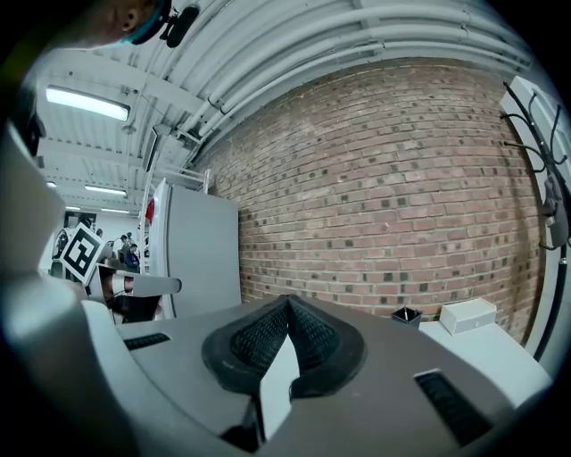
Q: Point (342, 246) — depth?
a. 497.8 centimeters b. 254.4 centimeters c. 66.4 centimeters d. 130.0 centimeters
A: c
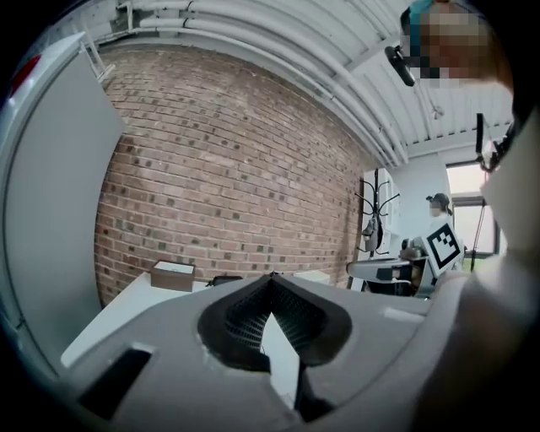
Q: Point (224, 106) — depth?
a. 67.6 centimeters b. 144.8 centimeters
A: a
